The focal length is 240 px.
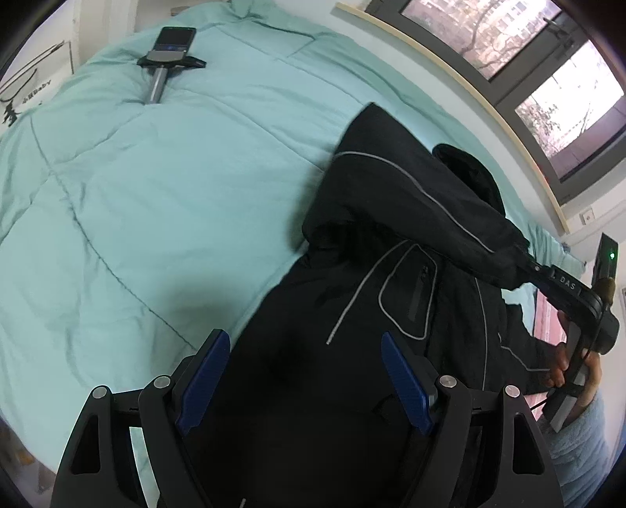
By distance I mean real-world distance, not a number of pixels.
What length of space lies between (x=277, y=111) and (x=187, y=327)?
0.39 metres

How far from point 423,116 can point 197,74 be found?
0.67 meters

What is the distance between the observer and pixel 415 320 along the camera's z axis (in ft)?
1.08

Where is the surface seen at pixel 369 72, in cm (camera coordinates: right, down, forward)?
(19.3, -61.2, 57.0)

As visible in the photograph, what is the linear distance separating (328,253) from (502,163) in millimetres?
888

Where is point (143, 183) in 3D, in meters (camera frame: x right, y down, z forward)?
(-0.220, -0.107, 0.252)

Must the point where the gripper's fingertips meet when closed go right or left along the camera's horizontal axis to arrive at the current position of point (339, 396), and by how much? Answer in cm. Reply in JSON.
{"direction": "right", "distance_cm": 3.4}

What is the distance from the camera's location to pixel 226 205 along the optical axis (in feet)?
0.95

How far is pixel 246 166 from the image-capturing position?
32.0 cm

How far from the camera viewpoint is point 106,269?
0.20m

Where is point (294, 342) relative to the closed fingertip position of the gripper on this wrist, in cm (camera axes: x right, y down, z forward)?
(-1.5, 4.8, 11.6)

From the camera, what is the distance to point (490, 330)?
1.304 ft

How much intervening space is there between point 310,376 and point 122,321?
21.2 cm

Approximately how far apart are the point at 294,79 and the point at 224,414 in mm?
644

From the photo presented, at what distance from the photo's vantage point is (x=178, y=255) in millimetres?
246

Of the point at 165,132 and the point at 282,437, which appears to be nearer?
the point at 282,437

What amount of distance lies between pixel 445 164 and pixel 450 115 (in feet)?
1.26

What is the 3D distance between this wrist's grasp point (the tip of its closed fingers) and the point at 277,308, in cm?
12.7

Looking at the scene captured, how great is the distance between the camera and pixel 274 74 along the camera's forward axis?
43.2 centimetres

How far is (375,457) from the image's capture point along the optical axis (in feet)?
0.72

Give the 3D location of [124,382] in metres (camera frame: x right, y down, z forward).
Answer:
(-0.188, 0.121, 0.170)

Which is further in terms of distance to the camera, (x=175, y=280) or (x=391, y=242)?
(x=391, y=242)

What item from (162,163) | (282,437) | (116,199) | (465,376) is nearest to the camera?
(282,437)

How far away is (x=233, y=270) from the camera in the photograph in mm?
267

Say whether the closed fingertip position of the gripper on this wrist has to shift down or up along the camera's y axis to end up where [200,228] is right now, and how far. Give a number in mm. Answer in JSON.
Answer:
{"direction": "up", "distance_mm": 77}

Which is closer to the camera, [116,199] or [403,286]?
[116,199]

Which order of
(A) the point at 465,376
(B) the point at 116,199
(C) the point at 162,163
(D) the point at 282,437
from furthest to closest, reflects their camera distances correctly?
(A) the point at 465,376, (C) the point at 162,163, (B) the point at 116,199, (D) the point at 282,437
